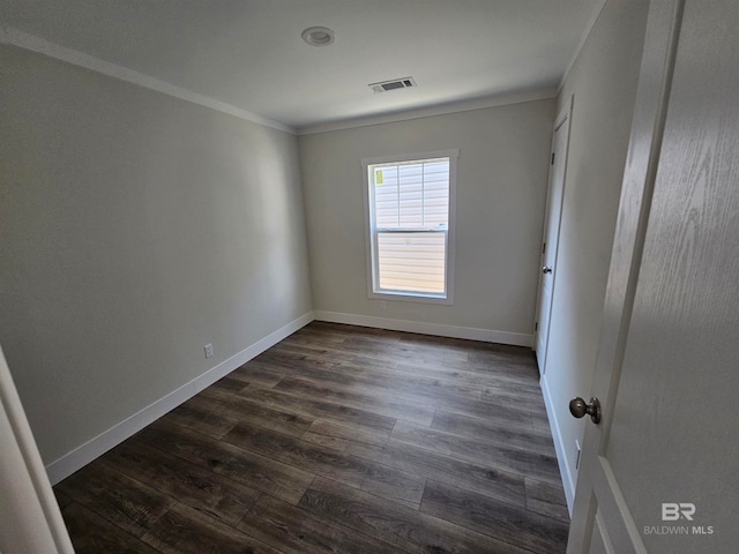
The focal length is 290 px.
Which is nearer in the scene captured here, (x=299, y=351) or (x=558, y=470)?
(x=558, y=470)

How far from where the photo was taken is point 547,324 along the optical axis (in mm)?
2369

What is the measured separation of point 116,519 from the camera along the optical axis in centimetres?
150

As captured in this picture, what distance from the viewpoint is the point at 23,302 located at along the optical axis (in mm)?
1552

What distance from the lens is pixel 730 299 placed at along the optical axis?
1.29ft

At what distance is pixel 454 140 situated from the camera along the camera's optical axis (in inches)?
115

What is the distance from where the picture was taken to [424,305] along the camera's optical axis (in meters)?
3.45

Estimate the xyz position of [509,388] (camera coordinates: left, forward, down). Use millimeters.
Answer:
(-1158, 2422, 920)

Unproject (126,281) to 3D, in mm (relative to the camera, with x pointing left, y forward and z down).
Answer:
(1644, 1984, 27)

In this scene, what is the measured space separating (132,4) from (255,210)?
5.79 ft

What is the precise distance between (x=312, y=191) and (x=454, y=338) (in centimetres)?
246

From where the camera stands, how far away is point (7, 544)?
37 centimetres

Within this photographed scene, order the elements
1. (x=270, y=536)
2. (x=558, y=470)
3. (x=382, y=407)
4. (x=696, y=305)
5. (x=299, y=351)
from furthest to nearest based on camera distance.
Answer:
(x=299, y=351) → (x=382, y=407) → (x=558, y=470) → (x=270, y=536) → (x=696, y=305)

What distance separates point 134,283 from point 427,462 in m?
2.26

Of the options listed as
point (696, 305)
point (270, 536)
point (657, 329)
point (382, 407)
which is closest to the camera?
point (696, 305)

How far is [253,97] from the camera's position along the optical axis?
2475mm

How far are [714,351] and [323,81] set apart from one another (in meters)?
2.53

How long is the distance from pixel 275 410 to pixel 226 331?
953 mm

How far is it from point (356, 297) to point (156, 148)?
2470 millimetres

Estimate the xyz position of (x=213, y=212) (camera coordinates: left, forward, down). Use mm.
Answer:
(1371, 2570, -562)

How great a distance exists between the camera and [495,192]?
287cm

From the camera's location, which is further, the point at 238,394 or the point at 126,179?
the point at 238,394

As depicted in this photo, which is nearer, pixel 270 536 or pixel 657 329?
pixel 657 329
